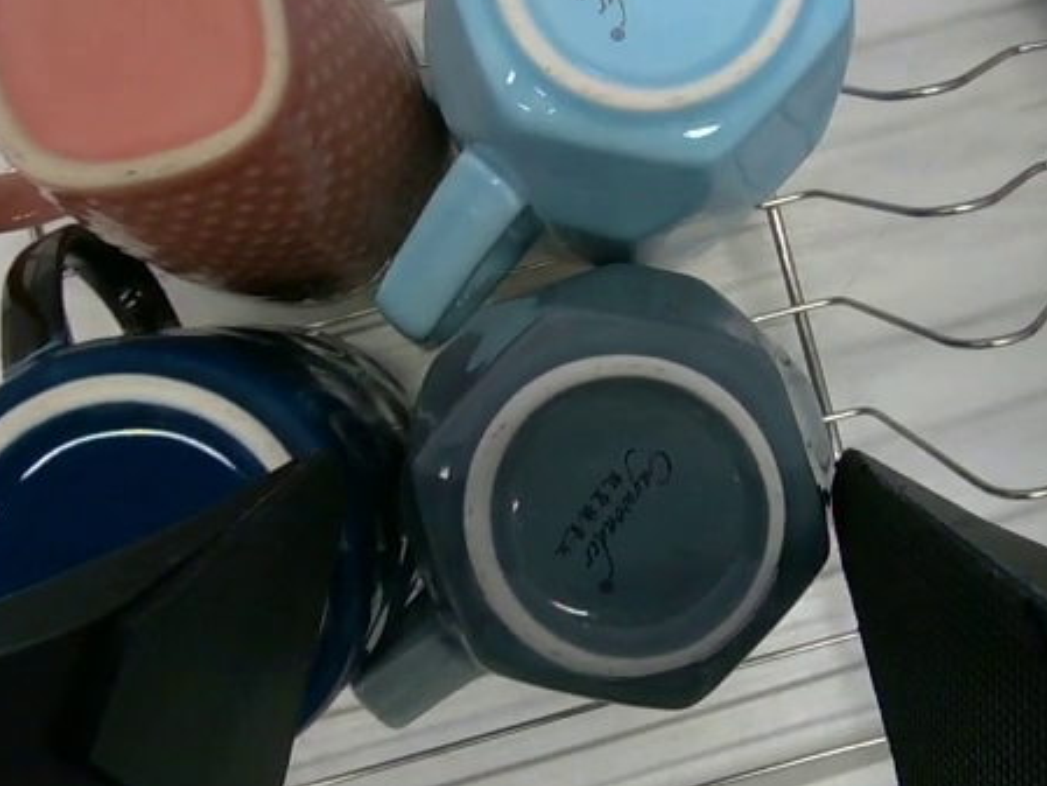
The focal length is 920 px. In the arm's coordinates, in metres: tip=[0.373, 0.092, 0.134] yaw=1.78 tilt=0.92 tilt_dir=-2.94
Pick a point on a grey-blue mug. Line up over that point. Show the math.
Grey-blue mug: at (614, 497)
Where the gripper would land: (581, 460)
Gap right in the image: about 0.004 m
Gap up in the image: about -0.005 m
Image right, in the arm's axes = (cos(yaw), sin(yaw)) = (cos(1.78), sin(1.78)) = (-0.208, 0.978)
Image up, in the arm's axes = (-sin(yaw), cos(yaw)) = (-0.978, -0.208)
Move = gap right * image right + gap up * image up = 0.004 * (-0.208, 0.978) + (-0.005) * (-0.978, -0.208) = (0.004, 0.005) m
Target = tip + move = (0.373, 0.092) + (0.004, 0.005) = (0.377, 0.097) m
Length of the move = sqrt(0.004^2 + 0.005^2) = 0.006 m
Lined up before the move (within 0.02 m)? 0.006 < 0.02, so yes
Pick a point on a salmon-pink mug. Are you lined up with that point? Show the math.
Salmon-pink mug: at (185, 78)
Where the gripper would land: (581, 460)
Gap right in the image: about -0.062 m
Gap up in the image: about 0.059 m
Image right, in the arm's axes = (cos(yaw), sin(yaw)) = (cos(1.78), sin(1.78)) = (-0.208, 0.978)
Image up, in the arm's axes = (-sin(yaw), cos(yaw)) = (-0.978, -0.208)
Move = gap right * image right + gap up * image up = -0.062 * (-0.208, 0.978) + 0.059 * (-0.978, -0.208) = (-0.045, -0.073) m
Target = tip + move = (0.373, 0.092) + (-0.045, -0.073) = (0.328, 0.019) m
Length of the move = sqrt((-0.045)^2 + (-0.073)^2) = 0.086 m
Lined up (within 0.02 m)? 0.086 >= 0.02, so no
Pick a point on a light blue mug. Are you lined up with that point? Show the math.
Light blue mug: at (642, 15)
Where the gripper would land: (581, 460)
Gap right in the image: about 0.008 m
Gap up in the image: about 0.067 m
Image right, in the arm's axes = (cos(yaw), sin(yaw)) = (cos(1.78), sin(1.78)) = (-0.208, 0.978)
Image up, in the arm's axes = (-sin(yaw), cos(yaw)) = (-0.978, -0.208)
Move = gap right * image right + gap up * image up = 0.008 * (-0.208, 0.978) + 0.067 * (-0.978, -0.208) = (-0.067, -0.006) m
Target = tip + move = (0.373, 0.092) + (-0.067, -0.006) = (0.306, 0.086) m
Length of the move = sqrt((-0.067)^2 + (-0.006)^2) = 0.067 m
Lined up (within 0.02 m)? 0.067 >= 0.02, so no
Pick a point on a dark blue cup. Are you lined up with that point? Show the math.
Dark blue cup: at (108, 439)
Where the gripper would land: (581, 460)
Gap right in the image: about -0.082 m
Gap up in the image: about 0.002 m
Image right, in the arm's axes = (cos(yaw), sin(yaw)) = (cos(1.78), sin(1.78)) = (-0.208, 0.978)
Image up, in the arm's axes = (-sin(yaw), cos(yaw)) = (-0.978, -0.208)
Move = gap right * image right + gap up * image up = -0.082 * (-0.208, 0.978) + 0.002 * (-0.978, -0.208) = (0.015, -0.081) m
Target = tip + move = (0.373, 0.092) + (0.015, -0.081) = (0.388, 0.011) m
Length of the move = sqrt(0.015^2 + (-0.081)^2) = 0.082 m
Lined up (within 0.02 m)? 0.082 >= 0.02, so no
